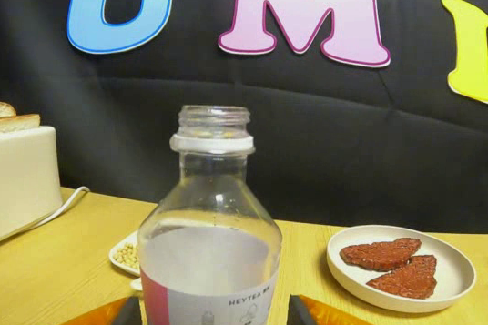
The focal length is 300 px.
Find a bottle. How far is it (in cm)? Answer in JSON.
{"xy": [207, 236], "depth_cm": 10.1}
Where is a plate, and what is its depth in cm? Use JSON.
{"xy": [453, 266], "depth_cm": 28.1}
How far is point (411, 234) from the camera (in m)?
0.369
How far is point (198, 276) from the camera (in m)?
0.099
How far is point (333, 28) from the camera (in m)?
0.477
